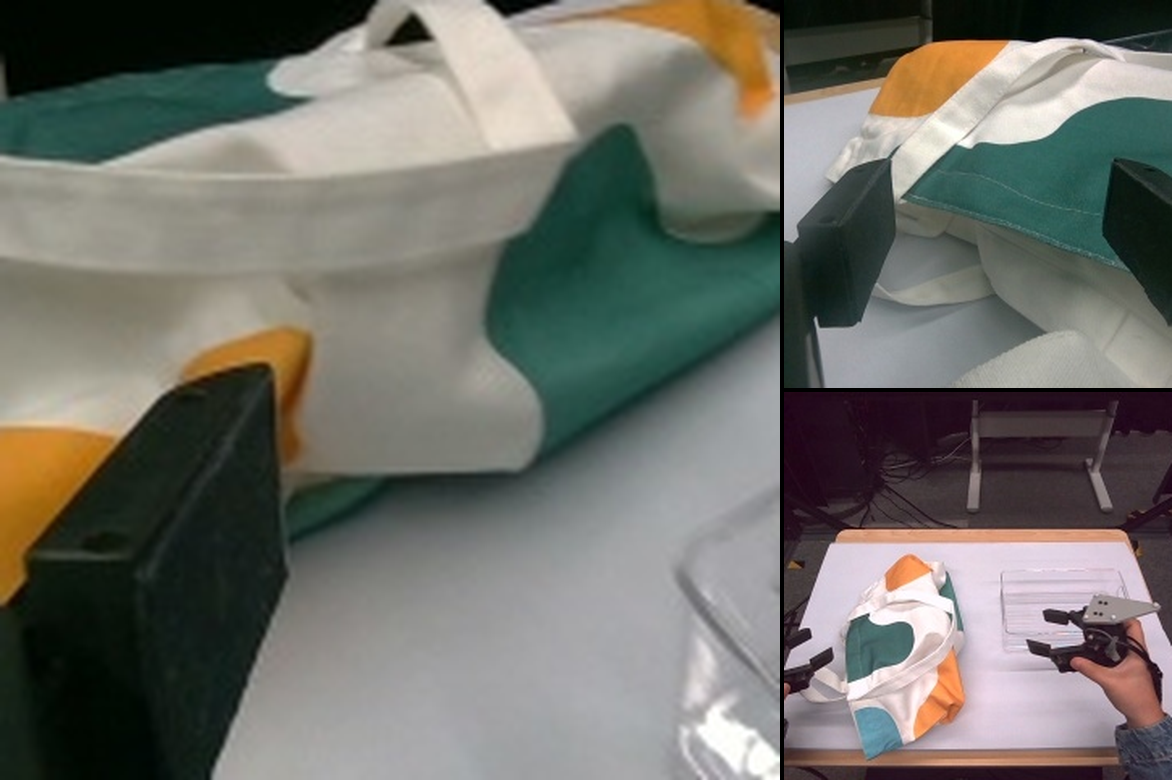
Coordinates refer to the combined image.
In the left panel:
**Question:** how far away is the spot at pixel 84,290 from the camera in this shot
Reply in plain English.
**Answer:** In this image, the depth of the spot at pixel 84,290 is roughly 26.7 centimeters.

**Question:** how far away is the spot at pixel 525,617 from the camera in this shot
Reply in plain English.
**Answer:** In this image, the depth of the spot at pixel 525,617 is roughly 28.8 centimeters.

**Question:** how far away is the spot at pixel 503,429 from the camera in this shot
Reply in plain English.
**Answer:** In this image, the depth of the spot at pixel 503,429 is roughly 29.4 centimeters.

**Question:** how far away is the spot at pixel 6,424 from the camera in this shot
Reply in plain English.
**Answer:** In this image, the depth of the spot at pixel 6,424 is roughly 26.9 centimeters.

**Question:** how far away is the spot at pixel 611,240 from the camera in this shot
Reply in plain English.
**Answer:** In this image, the depth of the spot at pixel 611,240 is roughly 33.6 centimeters.

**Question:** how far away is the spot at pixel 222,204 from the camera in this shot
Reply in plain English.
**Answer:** In this image, the depth of the spot at pixel 222,204 is roughly 23.9 centimeters.

